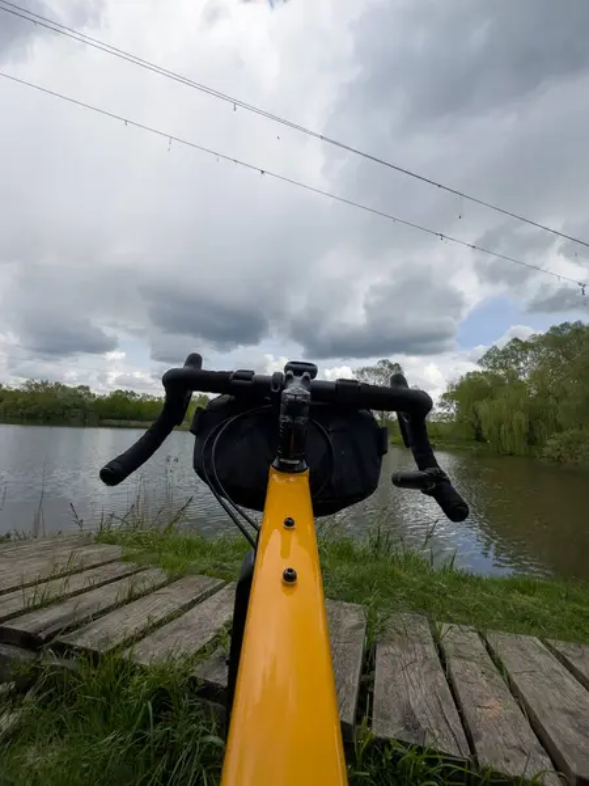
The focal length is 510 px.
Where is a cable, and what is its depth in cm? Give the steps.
Location: (220, 498)
Opposite edges: (204, 440), (253, 548)
Span in pixels = sqrt((253 - 204)**2 + (548 - 440)**2) = 119 px
Physical span ~ 17.7 cm
Distance from the camera = focal length * physical span / span in pixels = 510 * 17.7 / 119 = 75.9 cm
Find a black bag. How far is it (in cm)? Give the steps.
Location: (261, 451)
Opposite edges: (195, 443), (381, 461)
Span in pixels = sqrt((381 - 195)**2 + (461 - 443)**2) = 187 px
Physical span ~ 28.4 cm
Distance from the camera = focal length * physical span / span in pixels = 510 * 28.4 / 187 = 77.5 cm
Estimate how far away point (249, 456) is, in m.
0.764
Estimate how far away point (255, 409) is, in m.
0.774
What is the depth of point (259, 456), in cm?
76.3
